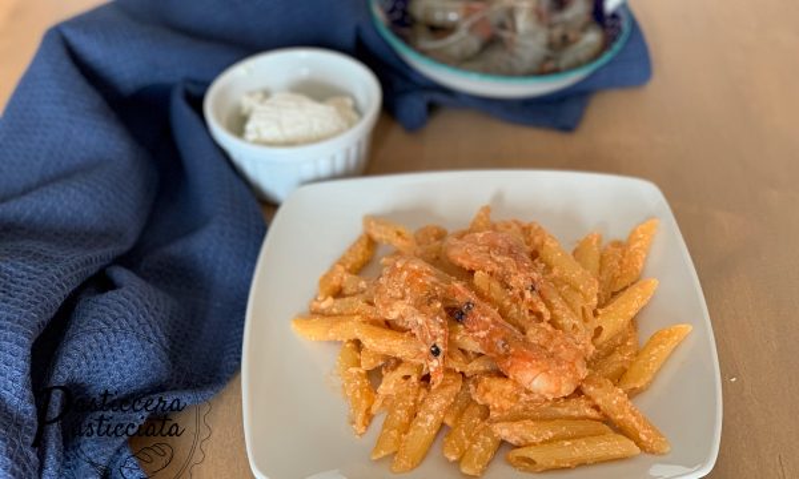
Input: I'm curious how long the creamy white cheese at pixel (294, 117) is. In cm, please.
Output: About 6cm
Input: Is the width of the white ceramic ramekin at pixel (298, 80) above 13cm? Return a boolean.
Output: False
Input: Give me the longest visible dimension of the penne pasta at pixel (571, 453). In cm, please.
Output: About 5cm
